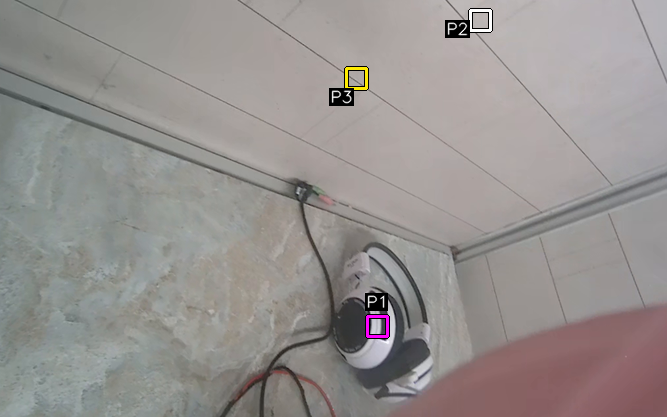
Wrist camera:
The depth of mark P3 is 0.515 m.
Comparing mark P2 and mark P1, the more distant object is mark P1.
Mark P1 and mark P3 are 0.285 m apart.
